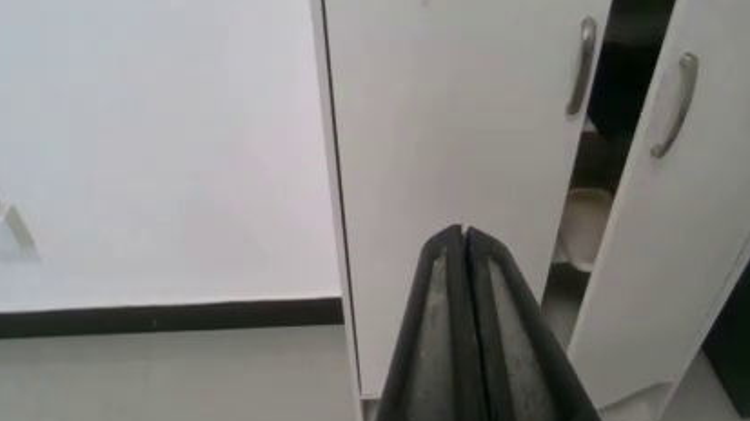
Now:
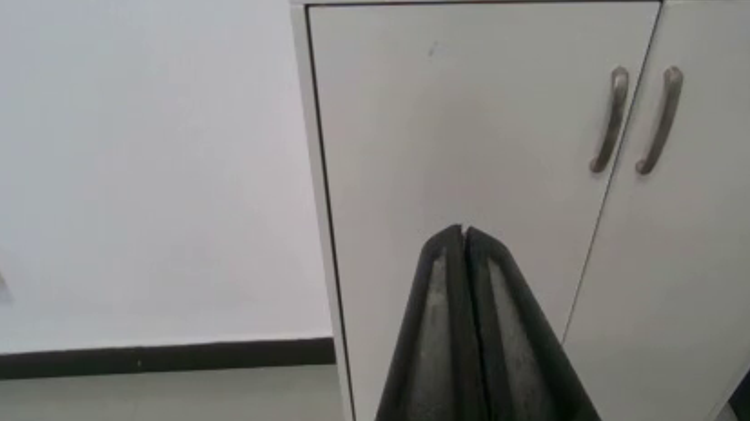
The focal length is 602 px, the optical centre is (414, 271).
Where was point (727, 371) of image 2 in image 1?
[698, 314]
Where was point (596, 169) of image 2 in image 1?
[570, 113]
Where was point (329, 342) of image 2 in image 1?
[336, 303]
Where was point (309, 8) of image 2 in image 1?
out of view
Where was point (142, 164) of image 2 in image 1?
[164, 126]
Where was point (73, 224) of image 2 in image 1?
[99, 184]
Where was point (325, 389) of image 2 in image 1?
[333, 351]
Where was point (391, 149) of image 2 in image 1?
[392, 91]
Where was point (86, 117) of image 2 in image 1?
[114, 81]
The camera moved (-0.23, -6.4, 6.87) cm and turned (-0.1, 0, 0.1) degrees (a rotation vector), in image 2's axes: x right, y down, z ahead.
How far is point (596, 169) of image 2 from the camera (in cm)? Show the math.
In image 1: (570, 113)
Lens distortion: small
Without the rotation = (570, 113) rotated by (0.1, 0, -0.1) degrees = (570, 112)
Disparity in y = 112 − 169 = -57 px
Pixels from centre = 112 − 271 = -159 px
Depth = (focal length × move down − pixels from centre × move ahead) / disparity = (602 × (-6.4) − (-159) × 6.87) / (-57) = (-3852.8 − (-1092.33)) / (-57) = -2760.47 / (-57) = 48.4 cm
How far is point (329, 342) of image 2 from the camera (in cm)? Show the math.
In image 1: (336, 303)
Lens distortion: small
Without the rotation = (336, 303) rotated by (0.1, 0, -0.1) degrees = (336, 302)
Disparity in y = 302 − 342 = -40 px
Pixels from centre = 302 − 271 = 31 px
Depth = (focal length × move down − pixels from centre × move ahead) / disparity = (602 × (-6.4) − 31 × 6.87) / (-40) = (-3852.8 − 212.97) / (-40) = -4065.77 / (-40) = 101.6 cm
